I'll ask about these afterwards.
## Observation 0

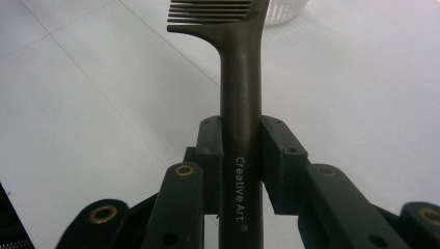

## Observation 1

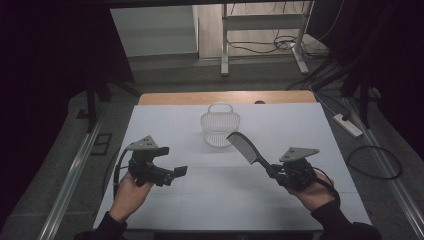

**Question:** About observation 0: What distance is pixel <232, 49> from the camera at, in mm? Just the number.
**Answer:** 88

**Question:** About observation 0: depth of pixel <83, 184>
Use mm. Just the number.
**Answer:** 189

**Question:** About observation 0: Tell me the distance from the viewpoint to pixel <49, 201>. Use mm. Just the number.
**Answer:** 183

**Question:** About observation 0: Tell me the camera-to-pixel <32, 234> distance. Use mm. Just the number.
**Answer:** 172

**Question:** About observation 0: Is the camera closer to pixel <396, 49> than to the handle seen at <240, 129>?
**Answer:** no

